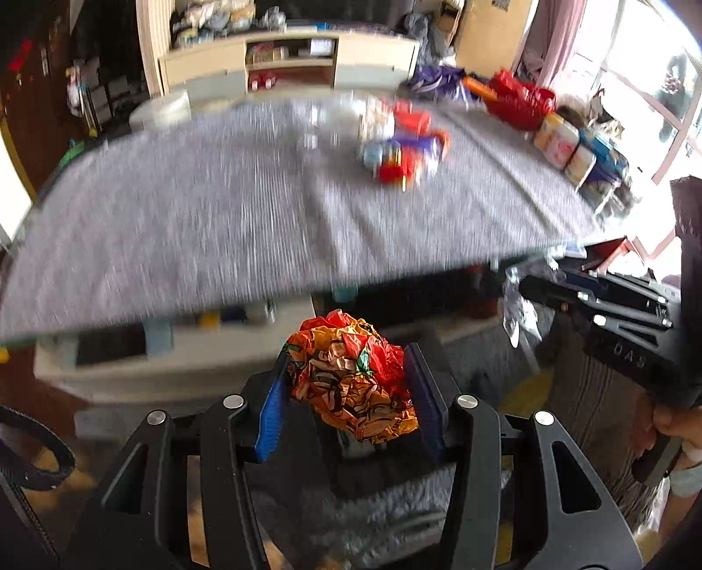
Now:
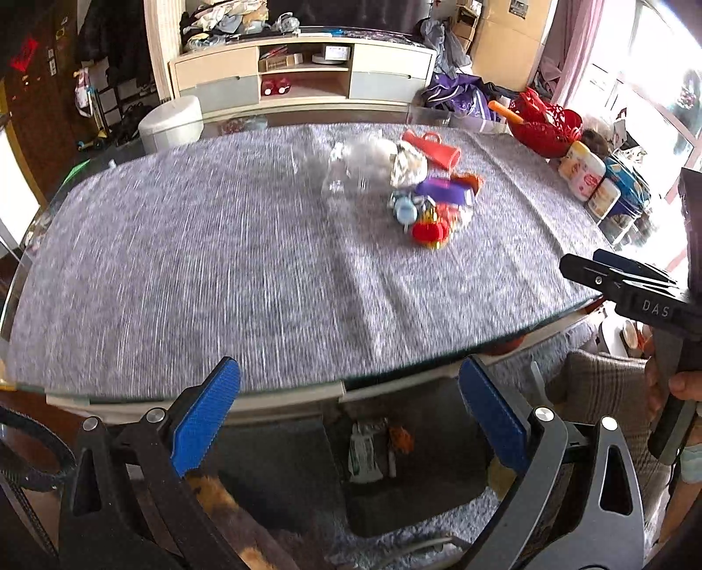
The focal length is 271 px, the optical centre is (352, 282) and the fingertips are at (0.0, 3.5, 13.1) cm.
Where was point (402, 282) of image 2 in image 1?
[369, 213]
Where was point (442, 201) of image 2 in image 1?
[407, 144]
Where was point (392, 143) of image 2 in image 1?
[362, 104]
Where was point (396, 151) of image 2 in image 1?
[365, 111]
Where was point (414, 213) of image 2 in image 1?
[380, 156]
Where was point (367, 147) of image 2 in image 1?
[340, 110]
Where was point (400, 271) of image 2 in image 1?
[368, 205]
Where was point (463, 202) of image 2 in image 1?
[428, 148]
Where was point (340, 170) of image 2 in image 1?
[315, 129]
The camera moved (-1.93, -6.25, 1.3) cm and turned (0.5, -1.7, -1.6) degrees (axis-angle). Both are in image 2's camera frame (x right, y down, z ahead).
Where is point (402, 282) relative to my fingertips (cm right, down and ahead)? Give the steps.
Same point in image 1: (369, 213)
Lens distortion: small
Without the rotation = (369, 213) rotated by (-0.5, 1.7, 1.6) degrees = (379, 216)
Disparity in y = 216 - 282 = -66 px
Pixels from centre = 216 - 282 = -66 px
Depth = (focal length × move down - pixels from centre × move ahead) / disparity = (271 × (-6.25) - (-66) × 1.3) / (-66) = (-1693.75 - (-85.8)) / (-66) = -1607.95 / (-66) = 24.4 cm
Right of the camera = (x - centre x) × depth / focal length = (402 - 352) × 24.4 / 271 = 4.5 cm
Down from the camera = (y - centre y) × depth / focal length = (282 - 282) × 24.4 / 271 = 0.0 cm
Offset = (right, down, depth) - fingertips = (4.5, 0.0, 24.4) - (0.0, 3.5, 13.1) = (4.5, -3.5, 11.3) cm
Would the fingertips close on that exact spot? no
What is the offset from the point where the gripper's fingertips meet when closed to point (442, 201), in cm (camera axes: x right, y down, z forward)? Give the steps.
Same point in image 1: (407, 144)
Lens distortion: too large to triangulate
Estimated depth ≈ 27.3 cm
Right of the camera ≈ 9.8 cm
Down from the camera ≈ -8.7 cm
Offset = (right, down, depth) - fingertips = (9.8, -8.7, 27.3) - (0.0, 3.5, 13.1) = (9.8, -12.2, 14.2) cm
Would the fingertips close on that exact spot? no
